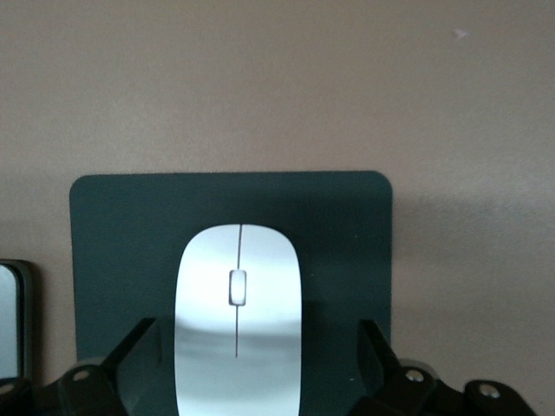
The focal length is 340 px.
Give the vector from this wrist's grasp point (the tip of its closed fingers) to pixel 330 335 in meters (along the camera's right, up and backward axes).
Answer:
(0.036, -0.001, -0.008)

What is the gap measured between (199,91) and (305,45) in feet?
0.190

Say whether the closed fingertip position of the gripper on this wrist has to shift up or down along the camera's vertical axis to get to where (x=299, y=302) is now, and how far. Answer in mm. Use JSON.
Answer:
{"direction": "up", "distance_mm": 20}

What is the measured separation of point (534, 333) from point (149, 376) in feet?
0.617

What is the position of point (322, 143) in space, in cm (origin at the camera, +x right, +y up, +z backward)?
(2.1, 3.4, -16.8)

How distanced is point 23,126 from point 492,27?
24.0cm

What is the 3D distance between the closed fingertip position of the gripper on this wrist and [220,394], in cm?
3.0

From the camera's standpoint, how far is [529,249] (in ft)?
0.555

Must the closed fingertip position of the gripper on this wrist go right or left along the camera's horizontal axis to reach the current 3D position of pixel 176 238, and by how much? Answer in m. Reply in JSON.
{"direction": "left", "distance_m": 0.042}

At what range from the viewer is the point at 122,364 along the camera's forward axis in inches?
4.54

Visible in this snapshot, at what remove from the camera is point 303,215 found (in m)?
0.169

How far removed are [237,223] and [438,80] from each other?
0.123 meters

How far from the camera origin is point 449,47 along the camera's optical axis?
165 millimetres

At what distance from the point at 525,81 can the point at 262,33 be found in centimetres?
13.3

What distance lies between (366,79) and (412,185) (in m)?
0.058

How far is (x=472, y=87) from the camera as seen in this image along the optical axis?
0.544 feet

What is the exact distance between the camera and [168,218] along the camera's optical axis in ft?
0.557

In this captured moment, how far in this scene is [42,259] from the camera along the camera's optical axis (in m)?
0.172

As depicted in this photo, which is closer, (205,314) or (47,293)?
(205,314)

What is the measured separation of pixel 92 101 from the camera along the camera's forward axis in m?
0.168

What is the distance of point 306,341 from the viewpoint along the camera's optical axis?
17.2 cm

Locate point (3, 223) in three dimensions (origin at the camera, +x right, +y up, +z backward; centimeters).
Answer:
(-14.2, -0.6, -17.1)

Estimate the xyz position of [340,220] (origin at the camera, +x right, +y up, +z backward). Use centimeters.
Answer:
(3.0, -0.4, -16.9)
